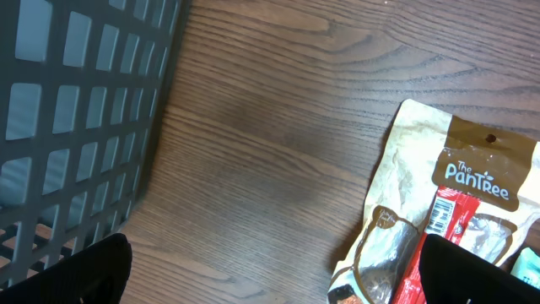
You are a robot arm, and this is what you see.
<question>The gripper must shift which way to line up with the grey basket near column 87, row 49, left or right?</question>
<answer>The answer is left.</answer>
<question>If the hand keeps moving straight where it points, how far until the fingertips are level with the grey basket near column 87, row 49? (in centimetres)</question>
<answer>7.7 centimetres in the pointing direction.</answer>
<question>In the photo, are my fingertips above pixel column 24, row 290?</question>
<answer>Yes.</answer>
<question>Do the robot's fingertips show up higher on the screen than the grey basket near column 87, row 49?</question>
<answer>No.</answer>
